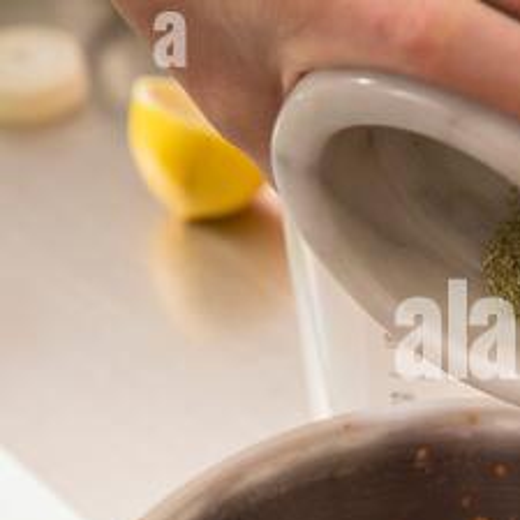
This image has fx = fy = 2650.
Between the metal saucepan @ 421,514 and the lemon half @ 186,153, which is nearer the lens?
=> metal saucepan
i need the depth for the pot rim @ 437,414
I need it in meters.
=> 0.626
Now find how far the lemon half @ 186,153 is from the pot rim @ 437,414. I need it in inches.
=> 12.7
